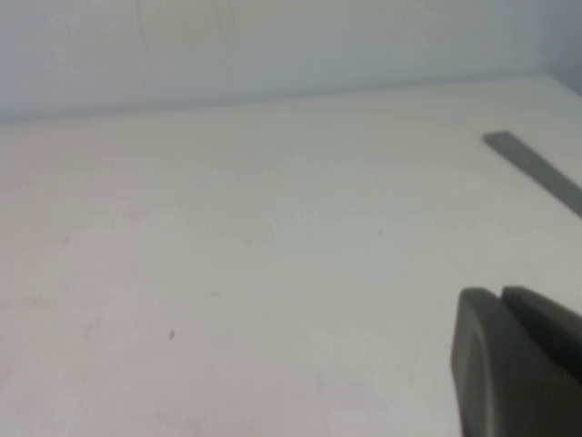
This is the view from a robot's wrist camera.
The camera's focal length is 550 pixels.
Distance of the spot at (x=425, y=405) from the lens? 320 mm
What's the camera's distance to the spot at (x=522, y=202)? 487 mm
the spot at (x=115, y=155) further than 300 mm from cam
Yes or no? Yes
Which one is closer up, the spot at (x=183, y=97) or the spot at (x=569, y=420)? The spot at (x=569, y=420)
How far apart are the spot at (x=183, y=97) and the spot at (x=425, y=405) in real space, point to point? 497 mm
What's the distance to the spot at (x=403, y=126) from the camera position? 642 mm
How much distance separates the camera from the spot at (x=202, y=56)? 660 mm
